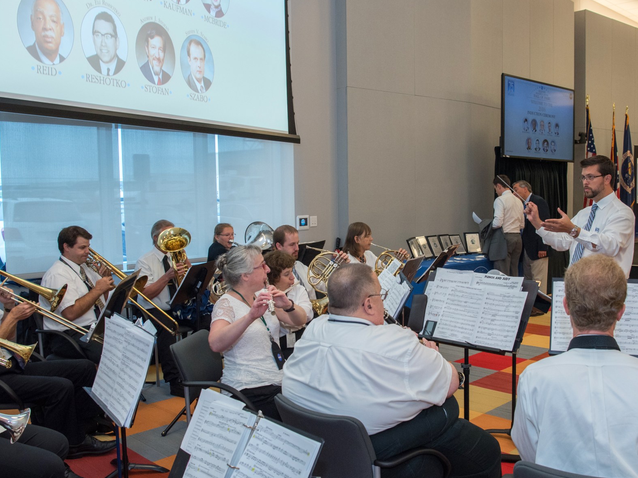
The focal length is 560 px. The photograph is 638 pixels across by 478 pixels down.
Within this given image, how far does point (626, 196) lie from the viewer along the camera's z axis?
11230 millimetres

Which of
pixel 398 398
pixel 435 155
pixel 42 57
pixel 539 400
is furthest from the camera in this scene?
pixel 435 155

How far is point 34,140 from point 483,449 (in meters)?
4.18

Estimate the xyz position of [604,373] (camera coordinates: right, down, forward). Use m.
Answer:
(0.80, 0.37, 1.54)

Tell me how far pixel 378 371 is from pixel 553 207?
8.61 meters

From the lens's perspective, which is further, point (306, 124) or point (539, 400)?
point (306, 124)

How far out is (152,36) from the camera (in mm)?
4877

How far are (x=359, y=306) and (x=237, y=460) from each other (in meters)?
0.73

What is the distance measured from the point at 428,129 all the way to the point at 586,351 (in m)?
6.49

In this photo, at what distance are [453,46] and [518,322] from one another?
6.25 meters

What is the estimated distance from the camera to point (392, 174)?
24.1ft

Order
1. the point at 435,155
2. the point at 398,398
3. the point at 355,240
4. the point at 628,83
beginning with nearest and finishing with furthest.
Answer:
the point at 398,398
the point at 355,240
the point at 435,155
the point at 628,83

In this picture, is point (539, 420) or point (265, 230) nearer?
point (539, 420)

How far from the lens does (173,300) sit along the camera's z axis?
4.19 meters

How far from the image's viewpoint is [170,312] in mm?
4796

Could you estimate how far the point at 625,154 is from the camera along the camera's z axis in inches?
436

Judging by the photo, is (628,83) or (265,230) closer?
(265,230)

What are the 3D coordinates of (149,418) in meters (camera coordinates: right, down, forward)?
(-1.23, 1.30, 4.03)

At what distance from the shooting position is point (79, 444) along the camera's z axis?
341 centimetres

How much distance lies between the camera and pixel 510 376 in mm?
4910

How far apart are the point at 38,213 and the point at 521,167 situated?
6989mm

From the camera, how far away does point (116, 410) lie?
7.06 feet

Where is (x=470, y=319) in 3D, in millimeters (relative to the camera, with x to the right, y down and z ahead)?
(801, 428, 2940)
